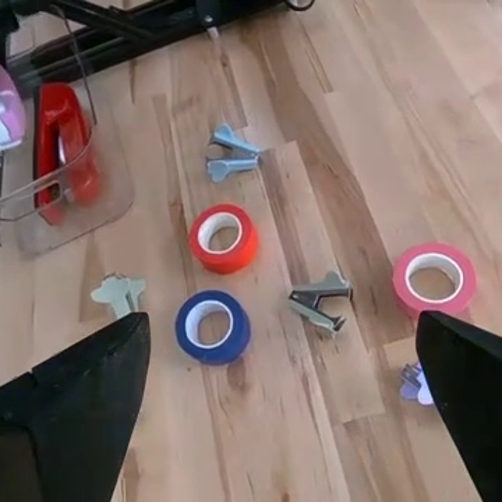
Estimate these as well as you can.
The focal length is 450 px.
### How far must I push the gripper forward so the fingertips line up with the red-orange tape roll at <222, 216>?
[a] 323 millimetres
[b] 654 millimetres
a

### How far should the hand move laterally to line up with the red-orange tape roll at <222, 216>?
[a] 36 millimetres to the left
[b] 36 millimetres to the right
a

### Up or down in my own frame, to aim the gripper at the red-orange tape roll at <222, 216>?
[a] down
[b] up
a

